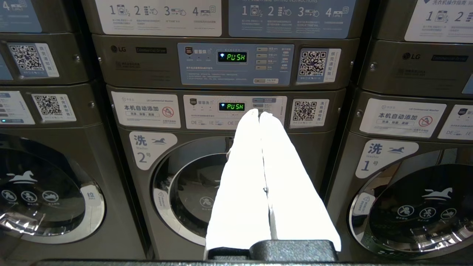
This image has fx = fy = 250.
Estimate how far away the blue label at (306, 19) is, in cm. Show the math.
True size ~ 28.2 cm
Endpoints: (228, 19), (351, 19)
Size in the image = 351 - 228 = 123 px
Depth = focal length * true size / size in the image = 250 * 28.2 / 123 = 57.3 cm
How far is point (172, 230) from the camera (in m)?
0.946
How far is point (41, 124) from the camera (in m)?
0.712
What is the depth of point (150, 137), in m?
0.728
